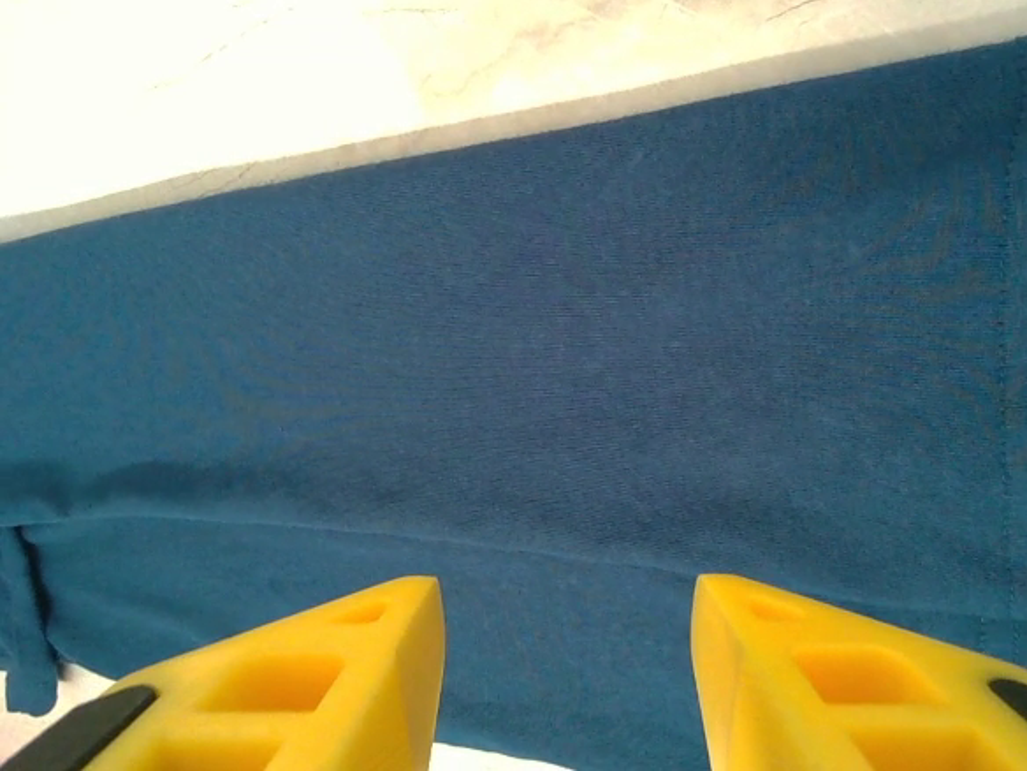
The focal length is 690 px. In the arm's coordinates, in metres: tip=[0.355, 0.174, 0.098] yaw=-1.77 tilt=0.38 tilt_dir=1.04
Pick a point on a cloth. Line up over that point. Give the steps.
Cloth: pixel (792, 335)
Where the gripper would land: (689, 383)
Error right in the picture: about 0.023 m
Error up in the picture: about 0.015 m
Picture right, in the arm's axes = (cos(yaw), sin(yaw)) = (cos(-1.77), sin(-1.77)) = (-0.198, -0.980)
Picture up, in the arm's axes = (-sin(yaw), cos(yaw)) = (0.980, -0.198)
Move = error right * picture right + error up * picture up = 0.023 * (-0.198, -0.980) + 0.015 * (0.980, -0.198) = (0.010, -0.026) m
Target = tip + move = (0.355, 0.174) + (0.010, -0.026) = (0.365, 0.148) m
Distance to move = sqrt(0.010^2 + (-0.026)^2) = 0.028 m
Lined up already (within 0.02 m)? 0.028 >= 0.02, so no
